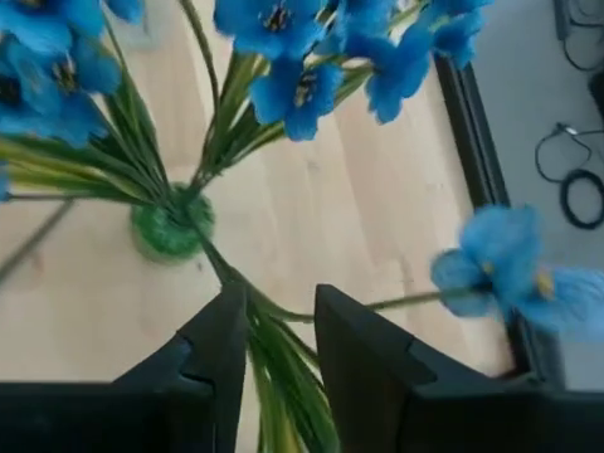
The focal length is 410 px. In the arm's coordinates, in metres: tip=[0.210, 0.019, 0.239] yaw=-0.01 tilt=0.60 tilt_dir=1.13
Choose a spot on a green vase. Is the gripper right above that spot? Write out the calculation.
Green vase: pixel (165, 237)
Spot straight below the gripper: (176, 300)
Error right in the picture ≈ -0.015 m
Error up in the picture ≈ 0.048 m
Picture right, in the arm's axes = (cos(yaw), sin(yaw)) = (cos(-0.01), sin(-0.01)) = (1.000, -0.010)
Picture up, in the arm's axes = (-sin(yaw), cos(yaw)) = (0.010, 1.000)
Move = error right × picture right + error up × picture up = -0.015 × (1.000, -0.010) + 0.048 × (0.010, 1.000) = (-0.015, 0.048) m
Target = tip + move = (0.210, 0.019) + (-0.015, 0.048) = (0.195, 0.067) m
Length of the move = √((-0.015)² + 0.048²) = 0.050 m
Lined up (within 0.02 m)? 0.050 ≥ 0.02, so no
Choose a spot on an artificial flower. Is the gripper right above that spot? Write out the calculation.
Artificial flower: pixel (295, 92)
Spot straight below the gripper: (176, 300)
Error right in the picture ≈ 0.011 m
Error up in the picture ≈ 0.069 m
Picture right, in the arm's axes = (cos(yaw), sin(yaw)) = (cos(-0.01), sin(-0.01)) = (1.000, -0.010)
Picture up, in the arm's axes = (-sin(yaw), cos(yaw)) = (0.010, 1.000)
Move = error right × picture right + error up × picture up = 0.011 × (1.000, -0.010) + 0.069 × (0.010, 1.000) = (0.012, 0.069) m
Target = tip + move = (0.210, 0.019) + (0.012, 0.069) = (0.222, 0.088) m
Length of the move = √(0.012² + 0.069²) = 0.070 m
Lined up (within 0.02 m)? 0.070 ≥ 0.02, so no
